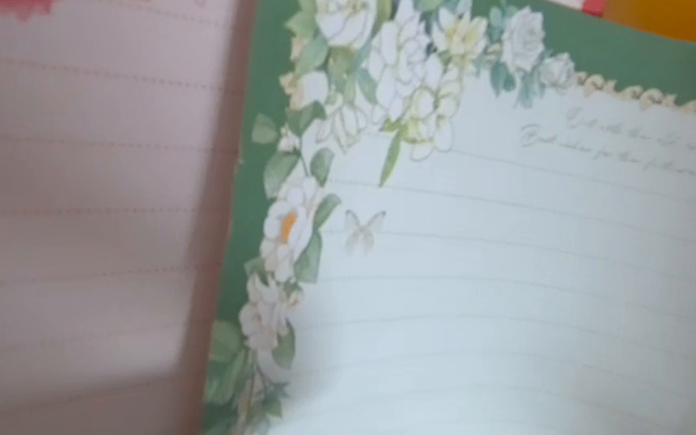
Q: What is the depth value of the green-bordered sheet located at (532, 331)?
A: 14.3 cm.
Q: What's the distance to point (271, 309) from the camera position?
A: 9.8 cm.
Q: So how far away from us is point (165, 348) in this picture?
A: 8.7 cm.
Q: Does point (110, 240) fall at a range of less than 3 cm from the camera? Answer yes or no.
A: No.
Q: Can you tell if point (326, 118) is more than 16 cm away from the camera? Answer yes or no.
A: No.
